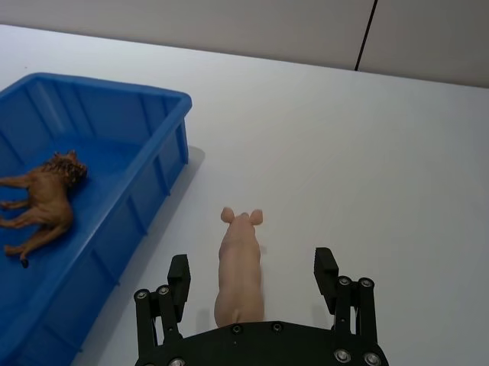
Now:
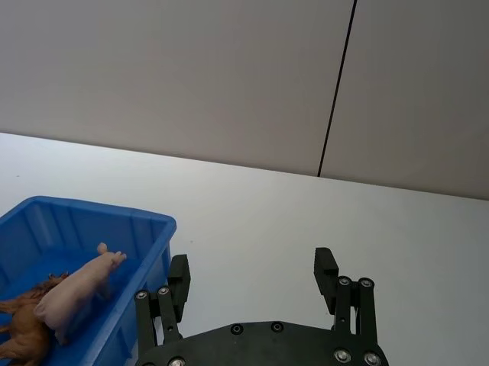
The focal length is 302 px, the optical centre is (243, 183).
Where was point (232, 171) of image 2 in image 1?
[256, 64]
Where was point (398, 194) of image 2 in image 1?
[449, 89]
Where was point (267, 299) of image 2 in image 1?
[292, 188]
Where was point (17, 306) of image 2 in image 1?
[30, 180]
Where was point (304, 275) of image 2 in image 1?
[334, 167]
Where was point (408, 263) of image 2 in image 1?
[455, 159]
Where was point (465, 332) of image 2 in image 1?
out of view
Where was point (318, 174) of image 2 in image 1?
[356, 68]
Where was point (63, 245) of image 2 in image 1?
[74, 132]
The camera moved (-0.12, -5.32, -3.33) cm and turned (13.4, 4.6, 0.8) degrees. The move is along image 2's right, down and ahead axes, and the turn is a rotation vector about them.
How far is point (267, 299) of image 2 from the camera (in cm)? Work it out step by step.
In image 1: (292, 188)
Lens distortion: small
With the camera's turn undone = (292, 188) rotated by (-13.4, -4.6, -0.8) degrees = (269, 259)
Disparity in y = 259 − 299 = -40 px
Pixels from centre = 259 − 183 = 76 px
Depth = (focal length × move down − pixels from centre × move ahead) ÷ disparity = (302 × (-5.32) − 76 × (-3.33)) ÷ (-40) = (-1606.64 − (-253.08)) ÷ (-40) = -1353.56 ÷ (-40) = 33.8 cm
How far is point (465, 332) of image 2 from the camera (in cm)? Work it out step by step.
In image 1: out of view, so can't triangulate
Estimated depth ≈ 31.3 cm
